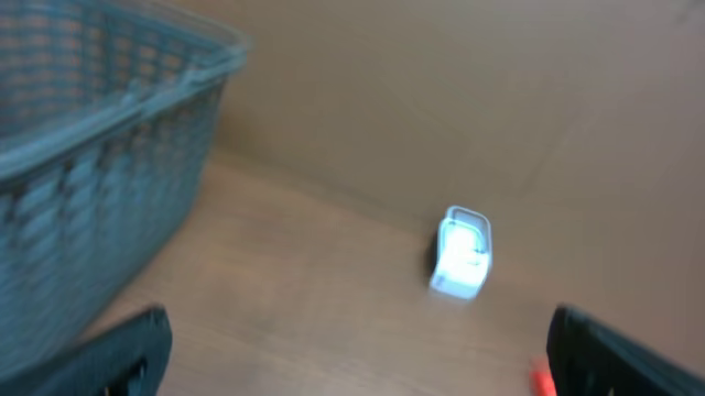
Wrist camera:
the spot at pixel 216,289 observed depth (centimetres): 49.1
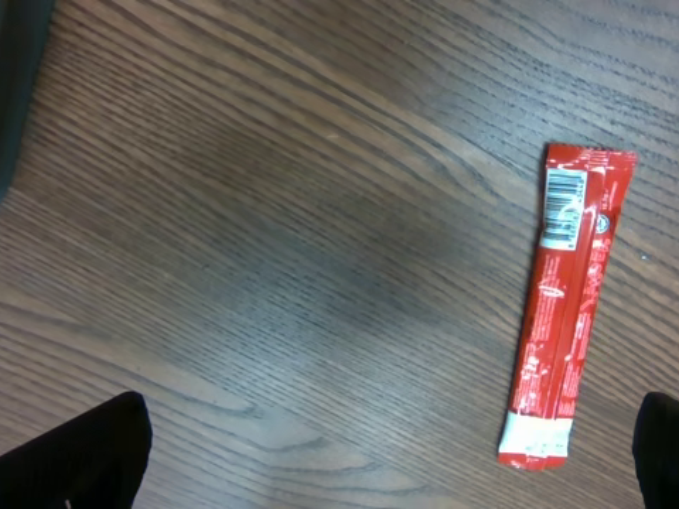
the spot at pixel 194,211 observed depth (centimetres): 21.4
